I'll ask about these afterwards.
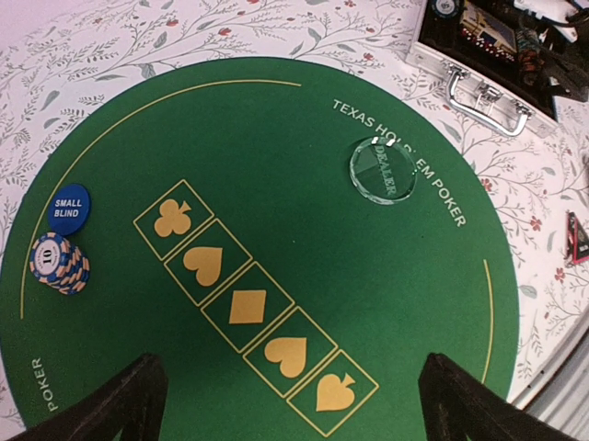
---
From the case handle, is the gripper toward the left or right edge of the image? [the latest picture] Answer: left
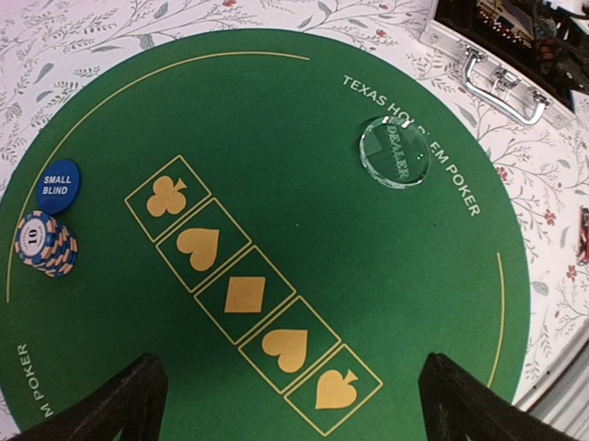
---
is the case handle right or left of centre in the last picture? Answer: right
